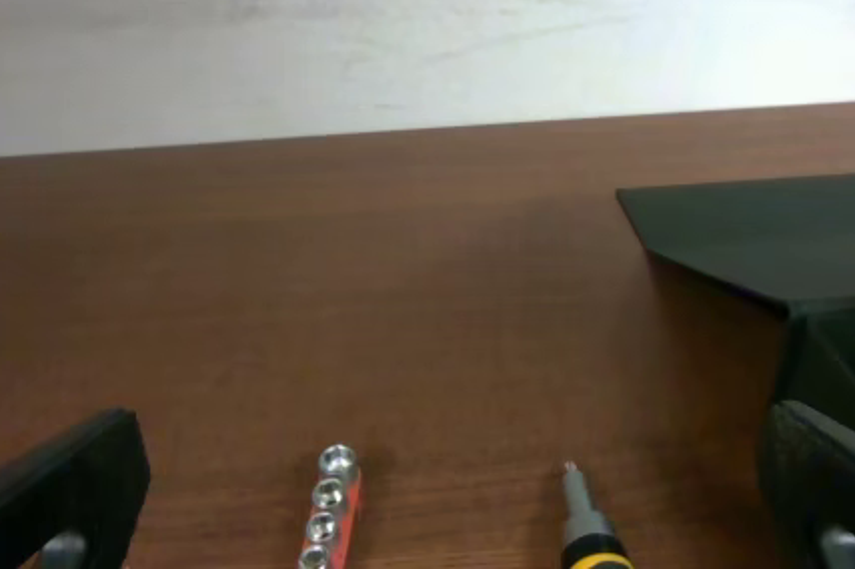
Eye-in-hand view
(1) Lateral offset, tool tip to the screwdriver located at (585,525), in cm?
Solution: 4.9 centimetres to the right
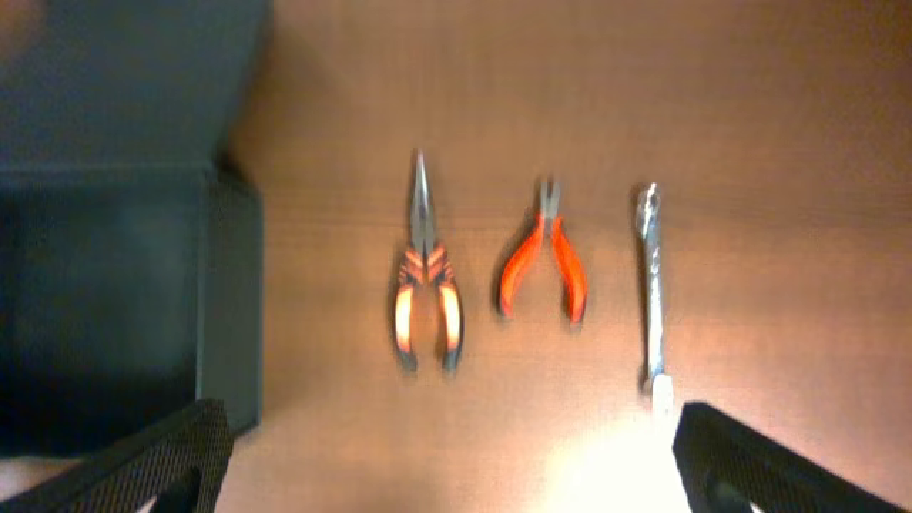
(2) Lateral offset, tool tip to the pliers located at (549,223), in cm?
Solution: 7.5 centimetres to the right
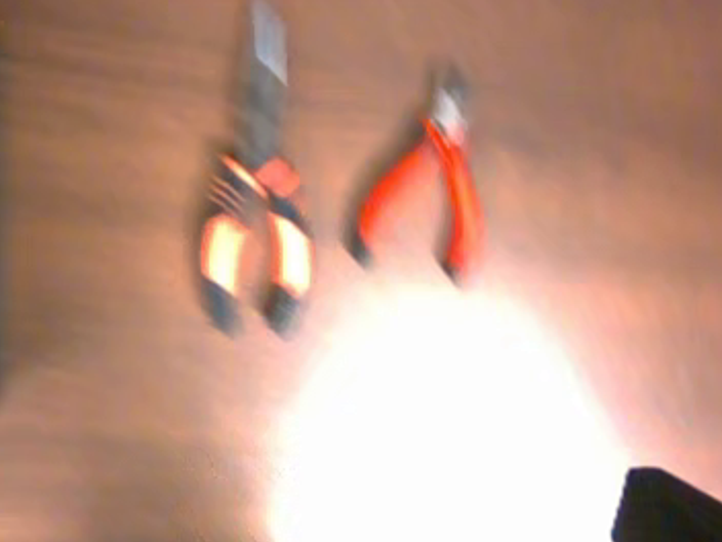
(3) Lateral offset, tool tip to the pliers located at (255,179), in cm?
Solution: 2.2 centimetres to the left
